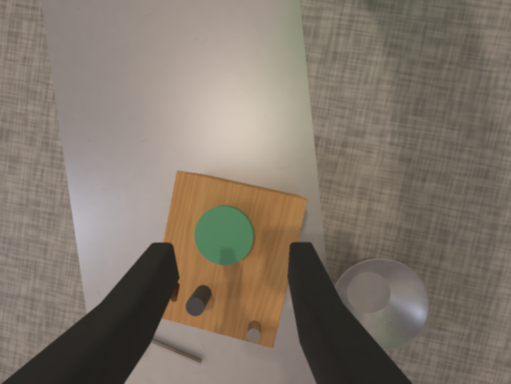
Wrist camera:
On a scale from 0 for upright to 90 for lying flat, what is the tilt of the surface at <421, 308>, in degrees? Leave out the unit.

36

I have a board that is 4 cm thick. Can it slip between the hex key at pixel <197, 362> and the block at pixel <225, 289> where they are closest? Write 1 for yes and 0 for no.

1

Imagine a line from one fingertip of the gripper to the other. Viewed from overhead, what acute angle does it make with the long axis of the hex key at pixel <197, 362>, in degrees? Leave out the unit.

20

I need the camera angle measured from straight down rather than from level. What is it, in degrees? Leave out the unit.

5

